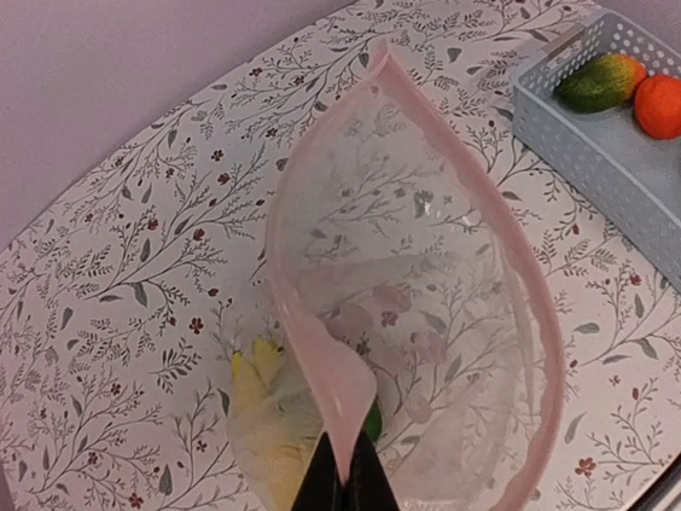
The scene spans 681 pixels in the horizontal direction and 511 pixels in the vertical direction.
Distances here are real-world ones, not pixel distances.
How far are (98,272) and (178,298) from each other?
13.9 cm

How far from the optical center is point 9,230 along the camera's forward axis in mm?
519

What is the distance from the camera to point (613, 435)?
284mm

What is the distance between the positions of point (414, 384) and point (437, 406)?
0.03 meters

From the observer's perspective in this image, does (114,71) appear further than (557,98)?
Yes

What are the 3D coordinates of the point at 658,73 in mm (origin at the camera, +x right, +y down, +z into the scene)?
(376, -211, 352)

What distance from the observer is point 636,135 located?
1.235 feet

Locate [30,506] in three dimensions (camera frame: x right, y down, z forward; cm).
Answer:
(-40.1, 33.2, 36.3)

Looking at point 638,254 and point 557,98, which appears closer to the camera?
point 638,254

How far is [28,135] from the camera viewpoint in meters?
0.44

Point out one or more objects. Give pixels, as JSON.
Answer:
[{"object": "zipper", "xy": [329, 370]}]

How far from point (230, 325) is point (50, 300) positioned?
296 mm

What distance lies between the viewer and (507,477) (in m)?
0.30

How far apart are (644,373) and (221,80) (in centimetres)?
63.0

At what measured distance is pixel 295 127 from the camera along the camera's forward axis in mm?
478

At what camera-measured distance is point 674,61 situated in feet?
1.06

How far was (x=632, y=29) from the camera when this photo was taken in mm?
346

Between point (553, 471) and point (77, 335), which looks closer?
point (553, 471)
